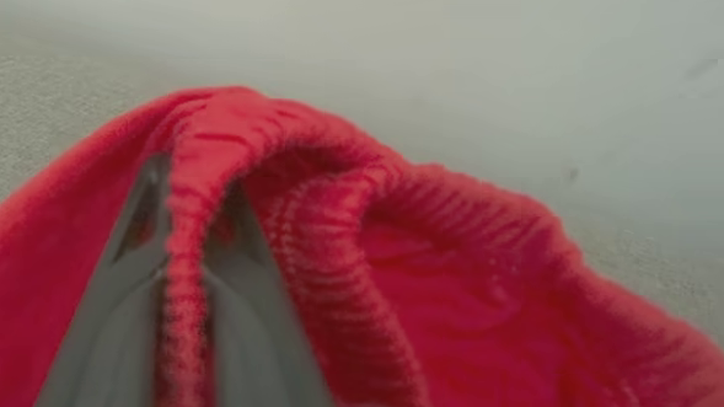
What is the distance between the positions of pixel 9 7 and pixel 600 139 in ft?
1.24

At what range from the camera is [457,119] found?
34.2cm

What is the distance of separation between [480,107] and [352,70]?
0.07 metres

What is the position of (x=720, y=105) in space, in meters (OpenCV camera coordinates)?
(0.153, -0.044, 0.301)

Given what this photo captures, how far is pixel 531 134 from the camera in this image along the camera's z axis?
33.5 cm

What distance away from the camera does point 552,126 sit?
32.9 cm

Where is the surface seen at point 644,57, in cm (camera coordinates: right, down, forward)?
(12.2, -6.5, 29.7)

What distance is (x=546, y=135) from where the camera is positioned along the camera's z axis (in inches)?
13.13

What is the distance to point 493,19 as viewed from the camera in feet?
0.99

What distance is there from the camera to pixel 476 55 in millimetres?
317

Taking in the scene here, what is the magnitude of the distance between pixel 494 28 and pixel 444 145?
0.07 metres

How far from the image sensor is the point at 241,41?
0.35 m

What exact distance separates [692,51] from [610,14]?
0.04 m

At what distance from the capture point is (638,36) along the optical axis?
292 mm

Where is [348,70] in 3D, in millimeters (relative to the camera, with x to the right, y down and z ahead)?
(-7, -74, 340)

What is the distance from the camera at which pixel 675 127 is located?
0.31m
